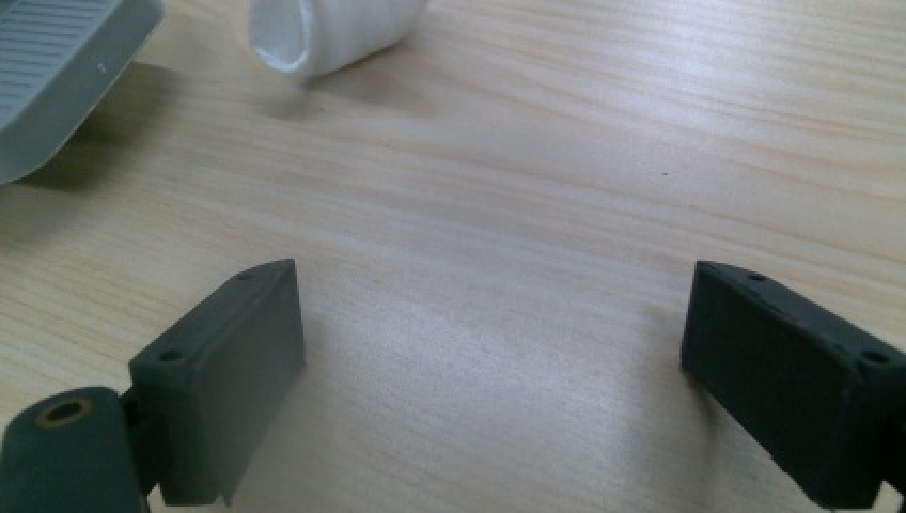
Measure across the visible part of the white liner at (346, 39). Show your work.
True size ≈ 4.5 cm
Endpoints: (251, 39), (400, 39)
Apparent size = 400 - 251 = 149 px
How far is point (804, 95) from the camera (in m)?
0.145
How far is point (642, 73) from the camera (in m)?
0.149
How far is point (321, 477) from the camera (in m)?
0.094
